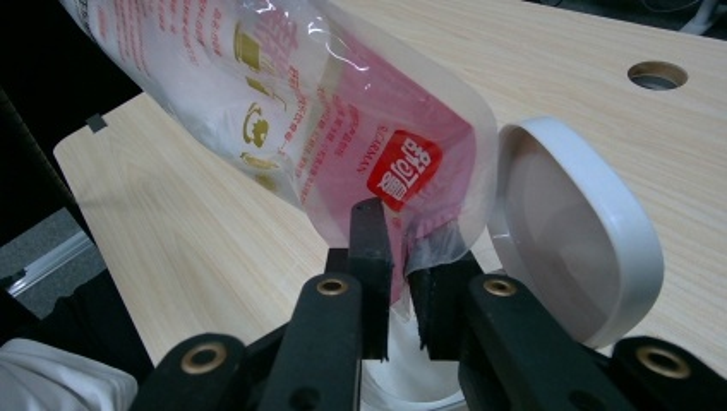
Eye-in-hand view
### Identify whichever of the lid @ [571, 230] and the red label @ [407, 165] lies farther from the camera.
the lid

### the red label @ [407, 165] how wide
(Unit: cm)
1.4cm

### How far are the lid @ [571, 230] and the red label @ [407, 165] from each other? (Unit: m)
0.061m

